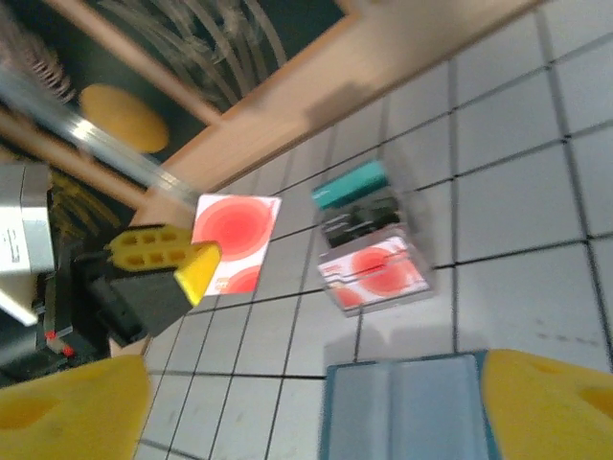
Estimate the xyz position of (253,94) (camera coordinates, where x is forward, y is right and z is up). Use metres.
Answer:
(0.651, -0.091, 0.241)

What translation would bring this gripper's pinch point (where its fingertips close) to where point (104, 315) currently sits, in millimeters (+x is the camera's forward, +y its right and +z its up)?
(131, -122, -14)

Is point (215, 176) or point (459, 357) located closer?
point (459, 357)

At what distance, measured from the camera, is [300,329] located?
0.44 metres

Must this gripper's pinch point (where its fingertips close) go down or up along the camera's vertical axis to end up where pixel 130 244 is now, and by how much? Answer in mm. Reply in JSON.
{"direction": "up", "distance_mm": 27}

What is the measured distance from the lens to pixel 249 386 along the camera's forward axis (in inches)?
17.87

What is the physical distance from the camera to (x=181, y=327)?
659 millimetres

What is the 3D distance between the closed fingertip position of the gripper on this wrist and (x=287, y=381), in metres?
0.34

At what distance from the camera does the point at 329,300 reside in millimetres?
430

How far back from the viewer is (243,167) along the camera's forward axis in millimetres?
820

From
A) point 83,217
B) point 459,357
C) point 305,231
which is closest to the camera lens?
point 459,357

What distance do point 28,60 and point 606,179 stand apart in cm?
88.4

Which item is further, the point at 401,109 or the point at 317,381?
the point at 401,109

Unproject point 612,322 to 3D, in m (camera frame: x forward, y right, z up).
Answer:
(0.237, 0.194, -0.056)

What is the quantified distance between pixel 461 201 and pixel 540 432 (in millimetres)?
318

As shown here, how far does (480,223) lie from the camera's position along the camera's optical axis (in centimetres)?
33.8

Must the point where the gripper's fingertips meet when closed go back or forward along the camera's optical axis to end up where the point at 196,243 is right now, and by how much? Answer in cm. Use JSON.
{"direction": "forward", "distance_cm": 15.2}

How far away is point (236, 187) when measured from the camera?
31.01 inches

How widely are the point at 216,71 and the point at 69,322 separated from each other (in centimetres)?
54.4

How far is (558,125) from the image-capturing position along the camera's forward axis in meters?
0.33

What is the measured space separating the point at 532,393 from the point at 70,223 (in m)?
0.85

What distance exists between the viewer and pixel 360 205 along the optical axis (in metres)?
0.37

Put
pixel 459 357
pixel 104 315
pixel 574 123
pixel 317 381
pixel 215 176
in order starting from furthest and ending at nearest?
pixel 215 176 → pixel 317 381 → pixel 574 123 → pixel 459 357 → pixel 104 315

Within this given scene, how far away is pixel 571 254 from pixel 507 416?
240 mm

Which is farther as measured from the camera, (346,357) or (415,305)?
(346,357)

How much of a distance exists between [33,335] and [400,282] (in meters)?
0.27

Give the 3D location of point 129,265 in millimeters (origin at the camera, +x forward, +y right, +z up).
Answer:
(220, -103, -19)
